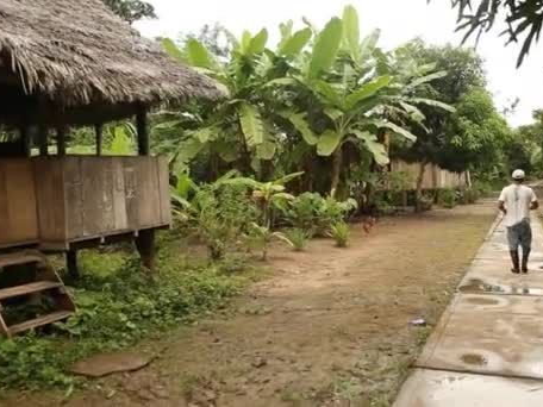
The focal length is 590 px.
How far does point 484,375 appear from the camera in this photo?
422cm

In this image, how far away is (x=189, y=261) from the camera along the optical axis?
9.93 m

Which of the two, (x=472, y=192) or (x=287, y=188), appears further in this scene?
(x=472, y=192)

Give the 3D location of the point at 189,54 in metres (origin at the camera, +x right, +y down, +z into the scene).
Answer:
(-1.82, -3.35, 13.22)

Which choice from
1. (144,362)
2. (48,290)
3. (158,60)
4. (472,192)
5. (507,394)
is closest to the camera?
(507,394)

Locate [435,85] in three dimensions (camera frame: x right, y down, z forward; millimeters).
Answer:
(5474, -3961, 19437)

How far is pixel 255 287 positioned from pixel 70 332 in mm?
3129

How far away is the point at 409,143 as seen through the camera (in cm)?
1961

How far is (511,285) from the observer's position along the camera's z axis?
748 centimetres

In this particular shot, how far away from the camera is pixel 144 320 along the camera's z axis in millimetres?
6197

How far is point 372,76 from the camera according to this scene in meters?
15.9

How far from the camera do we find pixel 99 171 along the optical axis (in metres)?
7.06

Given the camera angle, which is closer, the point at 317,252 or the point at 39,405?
the point at 39,405

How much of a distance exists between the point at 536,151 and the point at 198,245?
1357 inches

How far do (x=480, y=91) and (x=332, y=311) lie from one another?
14.8 metres

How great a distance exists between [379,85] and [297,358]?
30.4 ft

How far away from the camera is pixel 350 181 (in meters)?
17.3

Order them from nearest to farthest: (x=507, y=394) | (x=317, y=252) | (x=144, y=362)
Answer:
(x=507, y=394) → (x=144, y=362) → (x=317, y=252)

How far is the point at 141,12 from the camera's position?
20618mm

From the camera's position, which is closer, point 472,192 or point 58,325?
point 58,325

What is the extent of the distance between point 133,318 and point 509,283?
4.74 m

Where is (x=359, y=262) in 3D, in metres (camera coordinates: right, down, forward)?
(1.55, 1.04, 10.31)

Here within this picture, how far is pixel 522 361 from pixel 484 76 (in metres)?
17.3
